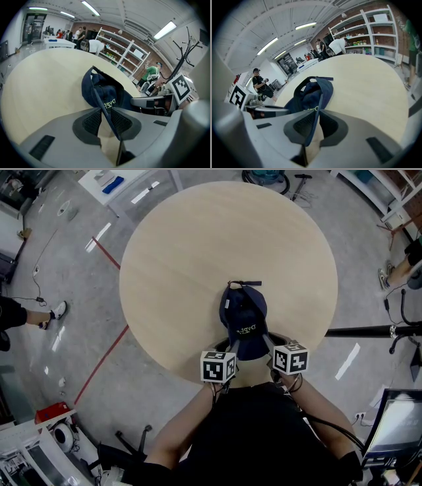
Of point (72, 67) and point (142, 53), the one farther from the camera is point (142, 53).
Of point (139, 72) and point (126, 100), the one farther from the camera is point (139, 72).
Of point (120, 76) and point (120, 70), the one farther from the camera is point (120, 70).
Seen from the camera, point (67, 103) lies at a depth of 117 millimetres.
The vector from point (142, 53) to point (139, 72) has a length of 1215 millimetres.
